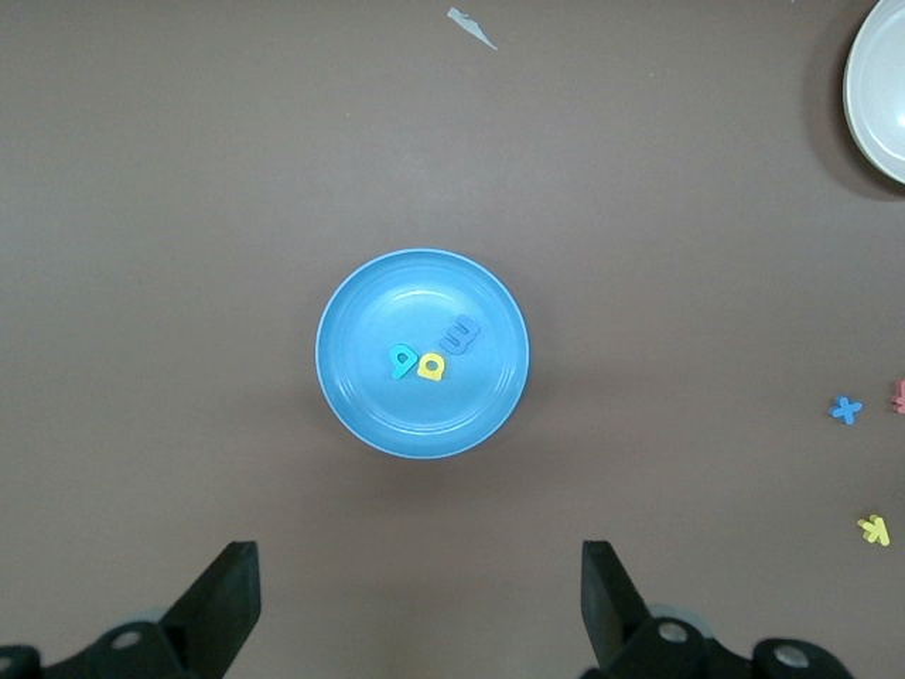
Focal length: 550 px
**Question:** What's the sideways correction so the jaws line up with the blue plate @ x=368, y=384? Answer in centimetres. Just the number. Use signs: + is right.
**Answer:** -7.5

**Question:** how far ahead of the gripper tips is the blue plate @ x=368, y=384 along its axis
Answer in centimetres. Just the number.
**Answer:** 36.2

